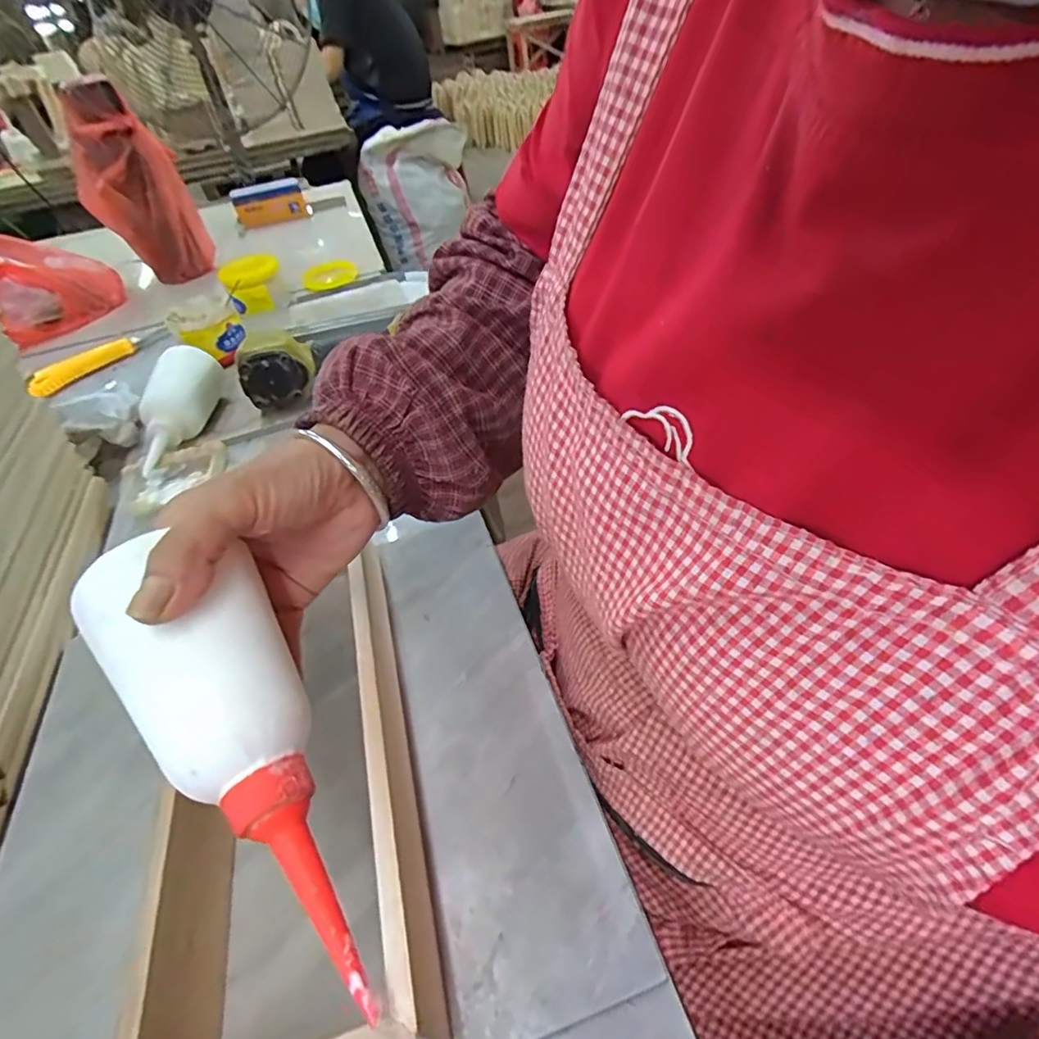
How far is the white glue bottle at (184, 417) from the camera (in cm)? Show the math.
Edges: (206, 352), (144, 478)
Actual size ≈ 13.7 cm
Size in pixels = √((206 − 144)² + (478 − 352)²) = 140 px
Focal length ≈ 580 px
Distance from the camera = focal length × actual size / size in pixels = 580 × 13.7 / 140 = 56.8 cm
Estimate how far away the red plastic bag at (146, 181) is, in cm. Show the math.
Edges: (81, 78), (175, 285)
Actual size ≈ 34.1 cm
Size in pixels = √((175 − 81)² + (285 − 78)²) = 227 px
Distance from the camera = focal length × actual size / size in pixels = 580 × 34.1 / 227 = 87.1 cm
